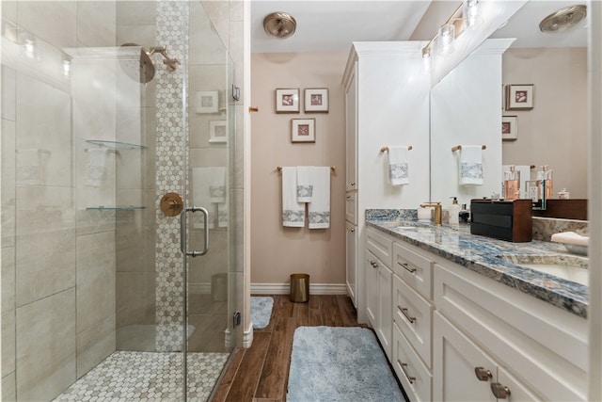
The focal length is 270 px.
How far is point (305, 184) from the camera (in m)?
2.777
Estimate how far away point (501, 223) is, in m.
1.168
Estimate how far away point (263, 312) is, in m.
2.410
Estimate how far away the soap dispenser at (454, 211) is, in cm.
185.2
